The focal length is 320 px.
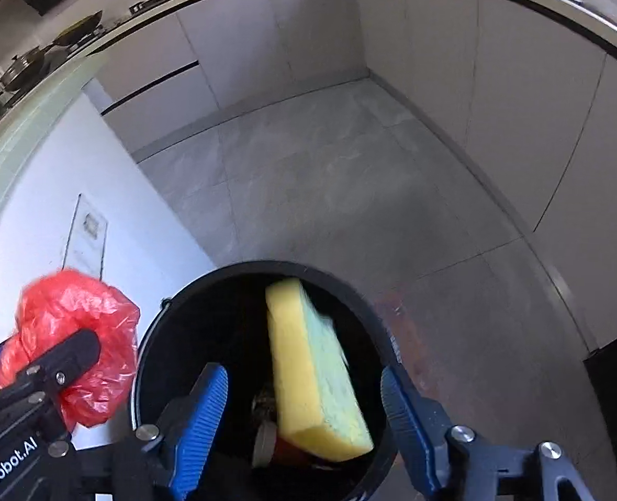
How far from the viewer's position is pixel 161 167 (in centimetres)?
155.7

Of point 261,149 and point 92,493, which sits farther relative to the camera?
point 261,149

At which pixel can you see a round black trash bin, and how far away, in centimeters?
(153,345), 26.0 centimeters

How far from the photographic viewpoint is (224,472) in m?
0.247

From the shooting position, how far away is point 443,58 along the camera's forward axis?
0.899m

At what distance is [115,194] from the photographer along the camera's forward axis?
0.493 m

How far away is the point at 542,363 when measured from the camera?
707 millimetres

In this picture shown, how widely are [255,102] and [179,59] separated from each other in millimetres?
498

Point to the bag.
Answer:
[90, 314]

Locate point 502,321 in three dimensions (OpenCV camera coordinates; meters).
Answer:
(0.573, 0.195, 0.807)

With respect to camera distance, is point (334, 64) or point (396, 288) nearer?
point (396, 288)

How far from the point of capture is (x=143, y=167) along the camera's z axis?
1.608 m

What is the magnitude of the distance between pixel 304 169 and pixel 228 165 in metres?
0.374

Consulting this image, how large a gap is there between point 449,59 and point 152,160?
1.553 m

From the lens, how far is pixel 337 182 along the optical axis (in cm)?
122.0

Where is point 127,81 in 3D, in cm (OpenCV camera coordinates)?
(-84.9, -84.2, 121.1)

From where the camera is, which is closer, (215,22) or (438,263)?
(438,263)

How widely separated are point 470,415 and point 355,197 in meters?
0.820

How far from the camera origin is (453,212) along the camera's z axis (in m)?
1.042
